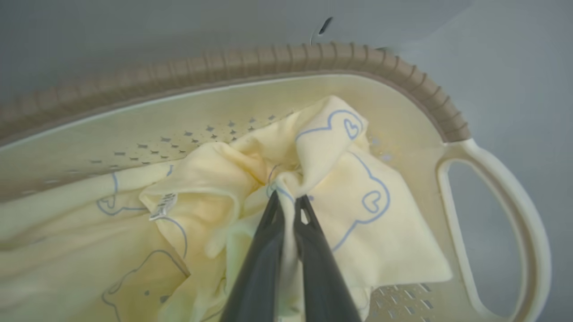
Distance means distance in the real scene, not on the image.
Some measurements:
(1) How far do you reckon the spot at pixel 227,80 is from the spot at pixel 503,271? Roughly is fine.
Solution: 469 mm
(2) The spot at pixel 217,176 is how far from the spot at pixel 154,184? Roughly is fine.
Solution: 43 mm
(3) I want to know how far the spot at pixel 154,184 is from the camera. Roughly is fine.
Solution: 147 mm
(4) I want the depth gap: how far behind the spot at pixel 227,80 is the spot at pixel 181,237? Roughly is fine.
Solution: 48 mm
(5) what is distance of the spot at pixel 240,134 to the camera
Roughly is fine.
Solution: 145 mm
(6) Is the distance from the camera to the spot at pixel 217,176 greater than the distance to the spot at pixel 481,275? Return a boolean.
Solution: False
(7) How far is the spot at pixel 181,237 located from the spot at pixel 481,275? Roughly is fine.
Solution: 414 mm
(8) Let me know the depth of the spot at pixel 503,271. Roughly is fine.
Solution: 321 mm
